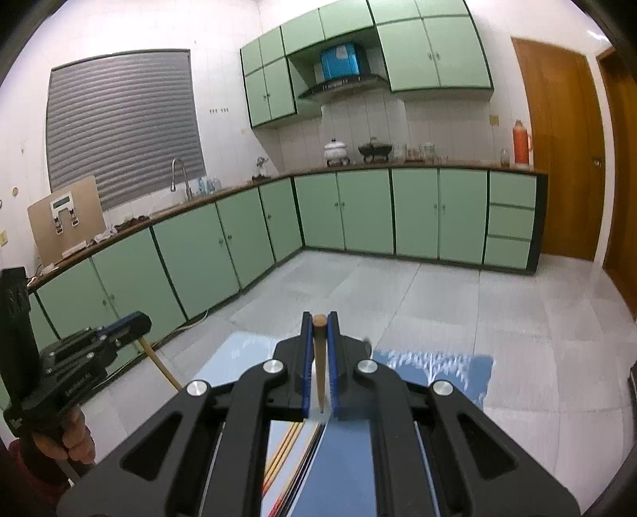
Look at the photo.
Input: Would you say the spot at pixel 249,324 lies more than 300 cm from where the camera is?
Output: No
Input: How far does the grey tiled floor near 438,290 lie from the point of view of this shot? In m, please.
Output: I'd say 1.483 m.
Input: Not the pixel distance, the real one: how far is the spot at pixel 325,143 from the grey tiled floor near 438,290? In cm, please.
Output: That's roughly 185.8 cm.
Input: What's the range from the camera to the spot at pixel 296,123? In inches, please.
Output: Looks like 97.2 in.
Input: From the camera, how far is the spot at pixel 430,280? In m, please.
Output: It's roughly 1.600 m from the lens.
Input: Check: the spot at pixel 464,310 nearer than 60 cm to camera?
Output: No
